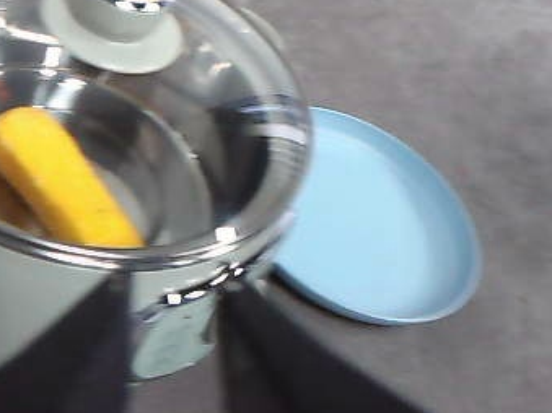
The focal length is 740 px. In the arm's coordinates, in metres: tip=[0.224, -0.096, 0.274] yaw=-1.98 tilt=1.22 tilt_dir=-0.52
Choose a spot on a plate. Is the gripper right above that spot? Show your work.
Plate: at (381, 246)
Going straight down, the gripper lands at: (144, 347)
Gap right in the picture ≈ 0.239 m
Gap up in the picture ≈ 0.271 m
Picture right, in the arm's axes = (cos(yaw), sin(yaw)) = (cos(-1.98), sin(-1.98)) = (-0.398, -0.917)
Picture up, in the arm's axes = (-sin(yaw), cos(yaw)) = (0.917, -0.398)
Move = gap right × picture right + gap up × picture up = 0.239 × (-0.398, -0.917) + 0.271 × (0.917, -0.398) = (0.153, -0.327) m
New position = tip + move = (0.224, -0.096) + (0.153, -0.327) = (0.377, -0.423) m
Distance to move = √(0.153² + (-0.327)²) = 0.361 m
Lined up (within 0.02 m)? 0.361 ≥ 0.02, so no
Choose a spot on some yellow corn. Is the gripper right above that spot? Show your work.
Yellow corn: at (35, 152)
Going straight down, the gripper lands at: (144, 347)
Gap right in the picture ≈ -0.024 m
Gap up in the picture ≈ 0.210 m
Picture right, in the arm's axes = (cos(yaw), sin(yaw)) = (cos(-1.98), sin(-1.98)) = (-0.398, -0.917)
Picture up, in the arm's axes = (-sin(yaw), cos(yaw)) = (0.917, -0.398)
Move = gap right × picture right + gap up × picture up = -0.024 × (-0.398, -0.917) + 0.210 × (0.917, -0.398) = (0.202, -0.062) m
New position = tip + move = (0.224, -0.096) + (0.202, -0.062) = (0.426, -0.158) m
Distance to move = √(0.202² + (-0.062)²) = 0.211 m
Lined up (within 0.02 m)? 0.211 ≥ 0.02, so no
